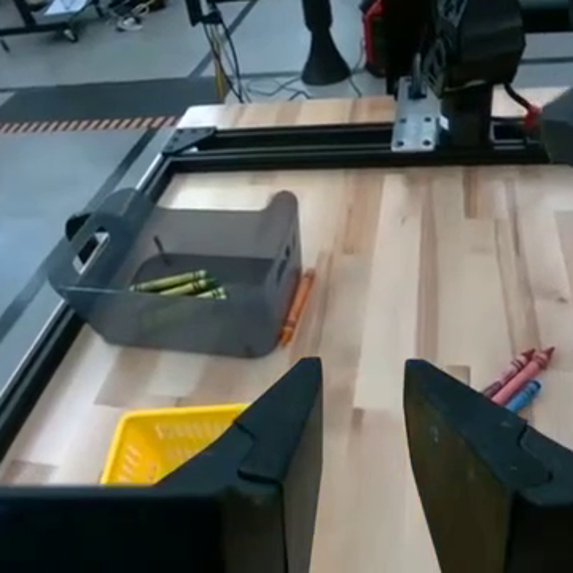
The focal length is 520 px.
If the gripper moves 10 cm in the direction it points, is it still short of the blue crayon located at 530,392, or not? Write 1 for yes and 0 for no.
1

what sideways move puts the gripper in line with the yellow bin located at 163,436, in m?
0.119 m to the left to line up with the yellow bin located at 163,436.

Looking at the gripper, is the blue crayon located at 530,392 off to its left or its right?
Looks like right.

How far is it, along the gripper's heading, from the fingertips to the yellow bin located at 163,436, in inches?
Approximately 8.1 in.

